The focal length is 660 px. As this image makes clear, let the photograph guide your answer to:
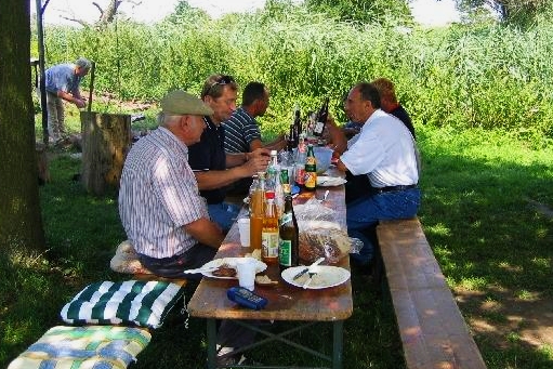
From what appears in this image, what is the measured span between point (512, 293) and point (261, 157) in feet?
7.27

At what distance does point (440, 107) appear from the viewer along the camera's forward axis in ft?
39.4

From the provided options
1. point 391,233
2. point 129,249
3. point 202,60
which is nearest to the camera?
point 129,249

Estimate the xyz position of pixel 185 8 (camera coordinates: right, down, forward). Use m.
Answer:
(-2.75, -5.33, 19.95)

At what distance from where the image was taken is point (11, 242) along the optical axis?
15.5ft

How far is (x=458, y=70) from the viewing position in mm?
12022

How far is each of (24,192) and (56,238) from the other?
100 cm

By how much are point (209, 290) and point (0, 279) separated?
2531mm

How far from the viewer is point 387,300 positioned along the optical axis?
449 centimetres

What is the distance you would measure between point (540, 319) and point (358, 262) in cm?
136

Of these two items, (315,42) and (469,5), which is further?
(469,5)

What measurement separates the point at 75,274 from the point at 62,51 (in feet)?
44.6

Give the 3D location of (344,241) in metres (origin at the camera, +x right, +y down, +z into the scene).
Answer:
(0.31, 0.26, 3.00)

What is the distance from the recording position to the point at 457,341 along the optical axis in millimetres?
3035

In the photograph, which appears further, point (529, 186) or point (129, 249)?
point (529, 186)

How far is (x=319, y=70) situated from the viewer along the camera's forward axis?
12.6m

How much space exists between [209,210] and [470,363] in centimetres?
230

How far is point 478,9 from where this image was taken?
44.4 meters

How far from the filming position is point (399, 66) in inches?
491

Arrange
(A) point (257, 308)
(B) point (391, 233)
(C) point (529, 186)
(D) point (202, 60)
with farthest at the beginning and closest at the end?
(D) point (202, 60)
(C) point (529, 186)
(B) point (391, 233)
(A) point (257, 308)

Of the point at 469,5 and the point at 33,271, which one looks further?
the point at 469,5

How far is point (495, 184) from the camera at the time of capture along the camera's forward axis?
27.3 ft

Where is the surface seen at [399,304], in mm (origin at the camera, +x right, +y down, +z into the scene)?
(640, 623, 3430)
